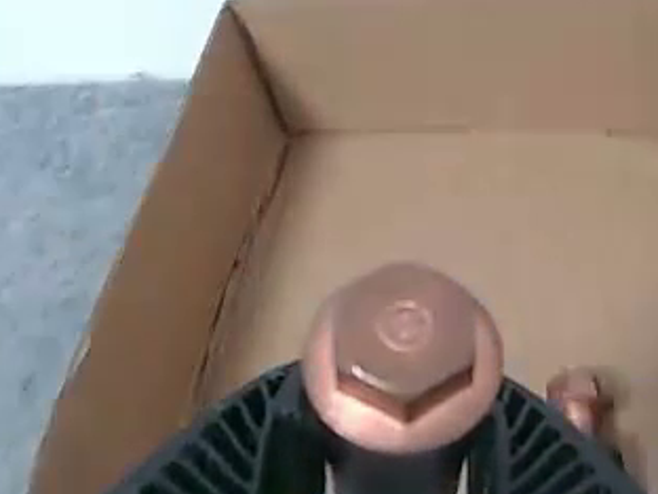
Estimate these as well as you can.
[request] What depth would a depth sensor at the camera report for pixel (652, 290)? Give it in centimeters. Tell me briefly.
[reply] 28.9 cm, roughly.
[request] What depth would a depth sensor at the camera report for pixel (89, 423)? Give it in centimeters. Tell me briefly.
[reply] 24.8 cm, roughly.
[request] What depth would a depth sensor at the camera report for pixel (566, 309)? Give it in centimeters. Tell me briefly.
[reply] 29.3 cm, roughly.
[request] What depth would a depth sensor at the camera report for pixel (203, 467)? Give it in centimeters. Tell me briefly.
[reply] 11.0 cm, roughly.
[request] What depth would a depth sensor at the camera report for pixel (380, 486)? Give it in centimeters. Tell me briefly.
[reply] 11.4 cm, roughly.
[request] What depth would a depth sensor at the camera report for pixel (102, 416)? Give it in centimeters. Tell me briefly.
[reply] 25.2 cm, roughly.
